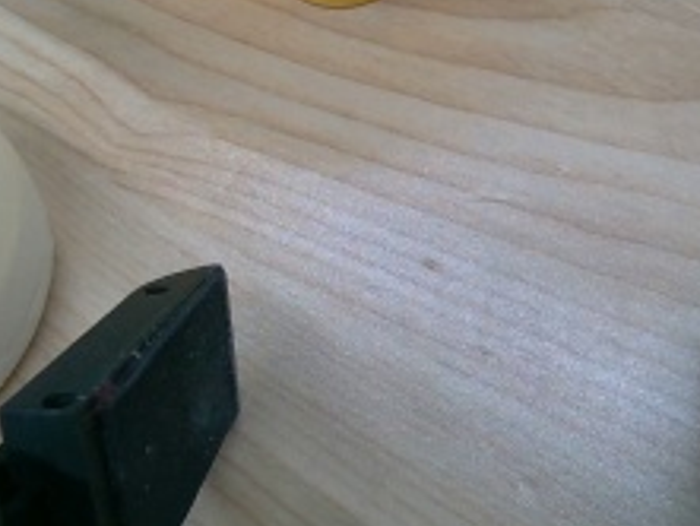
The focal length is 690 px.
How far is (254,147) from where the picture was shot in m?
0.13

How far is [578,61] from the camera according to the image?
0.13 metres

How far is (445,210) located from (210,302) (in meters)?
0.05

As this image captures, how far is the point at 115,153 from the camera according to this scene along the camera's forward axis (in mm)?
131

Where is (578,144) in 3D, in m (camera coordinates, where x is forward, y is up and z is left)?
(0.120, 0.021, -0.041)

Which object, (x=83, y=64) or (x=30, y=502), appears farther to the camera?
(x=83, y=64)

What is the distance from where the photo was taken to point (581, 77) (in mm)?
127

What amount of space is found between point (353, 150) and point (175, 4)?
2.13 inches

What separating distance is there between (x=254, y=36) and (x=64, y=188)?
46 millimetres

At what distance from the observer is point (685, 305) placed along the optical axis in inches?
4.04

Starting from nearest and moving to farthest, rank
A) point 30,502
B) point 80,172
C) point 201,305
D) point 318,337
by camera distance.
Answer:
1. point 30,502
2. point 201,305
3. point 318,337
4. point 80,172

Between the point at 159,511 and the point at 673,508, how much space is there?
0.07 m

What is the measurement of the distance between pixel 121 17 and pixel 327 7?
0.04 m

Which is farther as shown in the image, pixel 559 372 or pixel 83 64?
pixel 83 64

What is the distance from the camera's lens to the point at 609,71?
0.13 m

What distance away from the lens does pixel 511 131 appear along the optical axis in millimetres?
123

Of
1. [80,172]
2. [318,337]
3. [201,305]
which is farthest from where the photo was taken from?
[80,172]

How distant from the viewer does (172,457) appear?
0.245 ft

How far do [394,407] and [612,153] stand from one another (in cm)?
6.0

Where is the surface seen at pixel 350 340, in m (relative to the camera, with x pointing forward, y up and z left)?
(0.107, -0.012, 0.000)

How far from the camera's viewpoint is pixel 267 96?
0.13m

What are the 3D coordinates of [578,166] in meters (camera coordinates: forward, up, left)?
(0.118, 0.017, -0.040)

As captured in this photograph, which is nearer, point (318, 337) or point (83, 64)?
point (318, 337)
